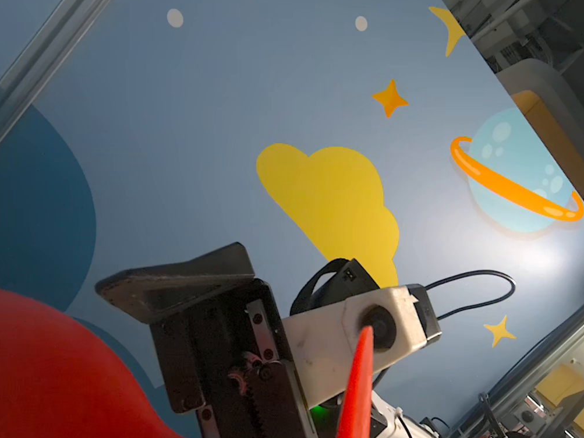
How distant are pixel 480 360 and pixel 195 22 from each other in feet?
2.634

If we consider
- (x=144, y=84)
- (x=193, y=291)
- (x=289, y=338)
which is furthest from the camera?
(x=144, y=84)

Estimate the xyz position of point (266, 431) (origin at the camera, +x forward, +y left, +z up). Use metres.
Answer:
(0.198, 0.013, -0.106)

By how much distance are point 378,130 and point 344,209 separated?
14.7 cm

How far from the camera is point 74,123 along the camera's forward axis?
0.722 m

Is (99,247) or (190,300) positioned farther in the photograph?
(99,247)

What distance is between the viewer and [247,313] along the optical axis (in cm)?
22.5

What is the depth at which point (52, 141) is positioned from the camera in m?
0.724

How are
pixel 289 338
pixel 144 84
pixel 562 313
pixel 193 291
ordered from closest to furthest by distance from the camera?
pixel 193 291 < pixel 289 338 < pixel 144 84 < pixel 562 313

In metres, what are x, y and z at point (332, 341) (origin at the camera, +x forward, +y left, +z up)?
(0.219, -0.024, -0.067)

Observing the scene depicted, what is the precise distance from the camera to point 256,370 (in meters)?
0.206

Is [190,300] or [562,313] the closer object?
[190,300]

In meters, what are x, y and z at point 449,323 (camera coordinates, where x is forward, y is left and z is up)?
(0.768, -0.329, -0.206)

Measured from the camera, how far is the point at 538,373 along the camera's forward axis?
0.750 meters

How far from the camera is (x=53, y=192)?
733mm

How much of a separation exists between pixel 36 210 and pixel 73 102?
0.608 feet

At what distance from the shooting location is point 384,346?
7.53 inches

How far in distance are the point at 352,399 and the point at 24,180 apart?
793 mm

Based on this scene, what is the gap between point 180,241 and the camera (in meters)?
0.744

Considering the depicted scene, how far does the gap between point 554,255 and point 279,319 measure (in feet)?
2.525

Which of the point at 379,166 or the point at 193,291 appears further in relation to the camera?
the point at 379,166

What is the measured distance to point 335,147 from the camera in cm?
73.0

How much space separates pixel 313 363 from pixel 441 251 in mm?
607
